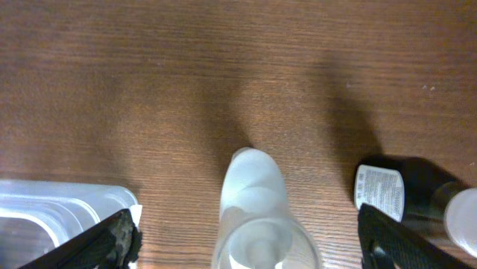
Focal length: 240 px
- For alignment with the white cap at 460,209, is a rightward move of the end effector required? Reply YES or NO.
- YES
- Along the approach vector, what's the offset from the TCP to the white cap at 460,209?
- That'd be 0.5 in.
